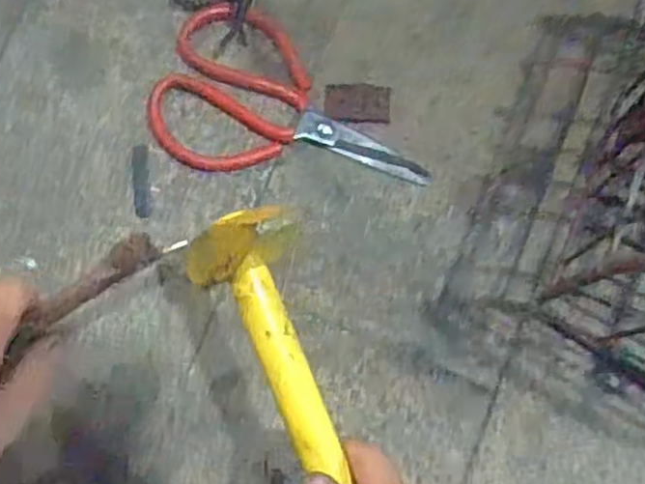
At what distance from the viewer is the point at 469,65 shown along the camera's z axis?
0.529m

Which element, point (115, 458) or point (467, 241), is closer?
point (115, 458)

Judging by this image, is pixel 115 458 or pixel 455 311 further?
pixel 455 311

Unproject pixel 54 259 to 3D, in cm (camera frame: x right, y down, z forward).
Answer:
(-17.7, 1.1, 46.8)

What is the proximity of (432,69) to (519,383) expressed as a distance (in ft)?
0.736

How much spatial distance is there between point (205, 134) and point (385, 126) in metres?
0.124

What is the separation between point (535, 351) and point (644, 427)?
9.0 centimetres

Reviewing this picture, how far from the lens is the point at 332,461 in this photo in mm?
351

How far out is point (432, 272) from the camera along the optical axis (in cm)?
50.9

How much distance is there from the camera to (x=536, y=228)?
0.521 meters

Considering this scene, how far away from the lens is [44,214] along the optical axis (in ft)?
1.543

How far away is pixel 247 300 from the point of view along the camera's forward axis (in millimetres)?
353

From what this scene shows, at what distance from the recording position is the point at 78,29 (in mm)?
486

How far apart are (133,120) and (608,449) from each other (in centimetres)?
39.0

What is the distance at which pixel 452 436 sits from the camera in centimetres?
49.6

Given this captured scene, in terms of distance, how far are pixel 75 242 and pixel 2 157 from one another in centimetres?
7.4

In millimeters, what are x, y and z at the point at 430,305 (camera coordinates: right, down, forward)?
(73, 44, 505)

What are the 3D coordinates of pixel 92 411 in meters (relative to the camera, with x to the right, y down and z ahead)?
(-0.149, 0.110, 0.460)

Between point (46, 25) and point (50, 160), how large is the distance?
9.3 cm

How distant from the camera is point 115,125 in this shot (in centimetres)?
48.2
